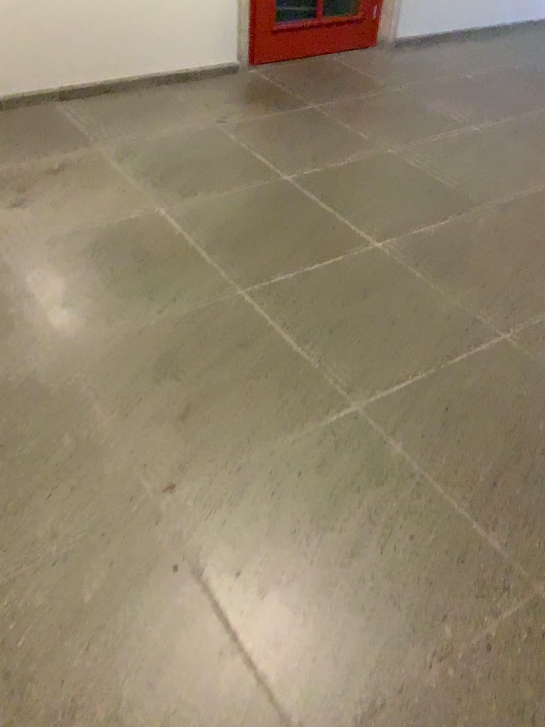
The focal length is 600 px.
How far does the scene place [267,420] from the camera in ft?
5.94

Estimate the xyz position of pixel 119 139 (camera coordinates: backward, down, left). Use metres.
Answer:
(-3.23, -1.16, 0.81)

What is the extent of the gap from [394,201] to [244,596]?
206cm

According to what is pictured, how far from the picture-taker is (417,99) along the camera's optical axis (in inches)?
155

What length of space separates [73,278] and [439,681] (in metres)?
1.79

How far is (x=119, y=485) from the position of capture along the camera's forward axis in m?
1.61

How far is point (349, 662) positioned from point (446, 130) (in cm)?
313

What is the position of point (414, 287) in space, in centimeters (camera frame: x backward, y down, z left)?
(-237, -27, -56)

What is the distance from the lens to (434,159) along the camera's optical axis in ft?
10.7

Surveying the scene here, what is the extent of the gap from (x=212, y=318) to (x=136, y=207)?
86cm

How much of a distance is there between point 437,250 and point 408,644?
5.58 feet

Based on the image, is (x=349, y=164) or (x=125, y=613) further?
(x=349, y=164)

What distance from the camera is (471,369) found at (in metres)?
2.03

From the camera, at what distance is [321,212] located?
9.02ft

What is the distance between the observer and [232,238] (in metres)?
2.54

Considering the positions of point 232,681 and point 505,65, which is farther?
point 505,65

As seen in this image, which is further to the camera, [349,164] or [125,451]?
[349,164]

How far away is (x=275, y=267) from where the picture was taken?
2.41 m

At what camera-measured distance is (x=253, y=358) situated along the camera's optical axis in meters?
2.01

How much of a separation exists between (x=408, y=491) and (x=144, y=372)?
34.9 inches

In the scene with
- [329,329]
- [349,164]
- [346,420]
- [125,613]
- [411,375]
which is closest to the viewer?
[125,613]

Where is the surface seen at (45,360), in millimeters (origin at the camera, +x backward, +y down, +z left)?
(-1950, 16, 728)

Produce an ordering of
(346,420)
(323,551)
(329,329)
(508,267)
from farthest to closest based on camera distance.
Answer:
1. (508,267)
2. (329,329)
3. (346,420)
4. (323,551)
